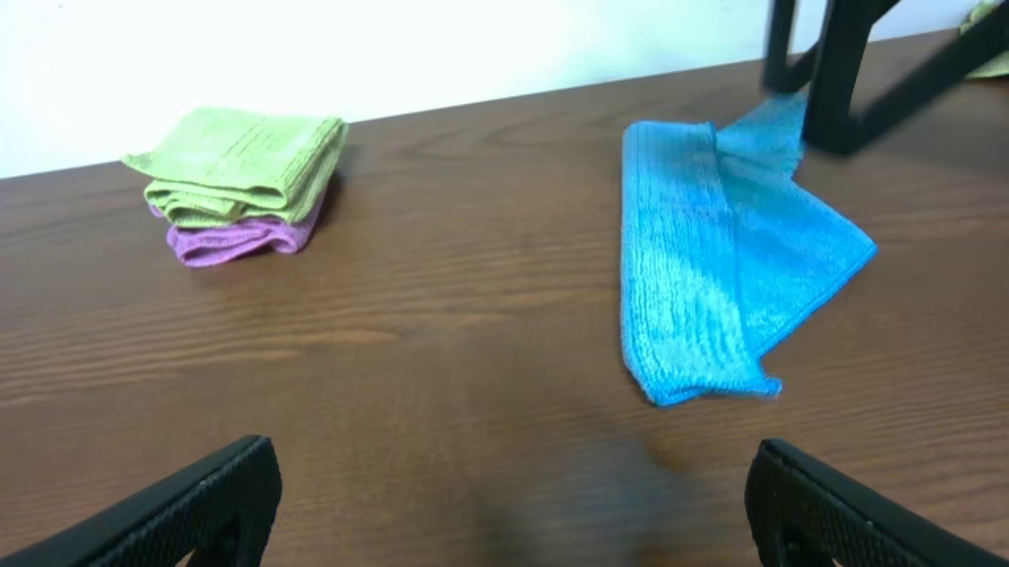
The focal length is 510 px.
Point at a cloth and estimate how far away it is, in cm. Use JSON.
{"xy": [741, 252], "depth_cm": 33.6}
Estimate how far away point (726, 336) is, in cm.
28.1
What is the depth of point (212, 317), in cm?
35.8
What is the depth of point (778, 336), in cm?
29.1
